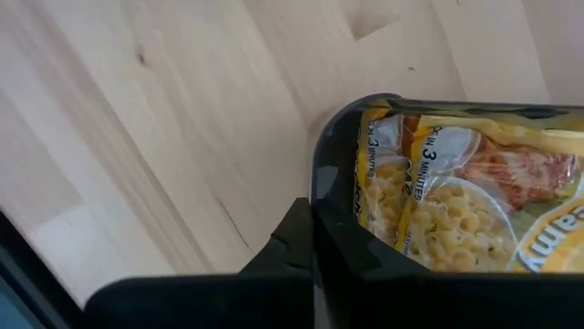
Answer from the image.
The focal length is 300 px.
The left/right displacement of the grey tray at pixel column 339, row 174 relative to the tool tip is 18 millimeters to the right.
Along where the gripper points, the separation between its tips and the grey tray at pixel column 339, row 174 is 64 millimeters.
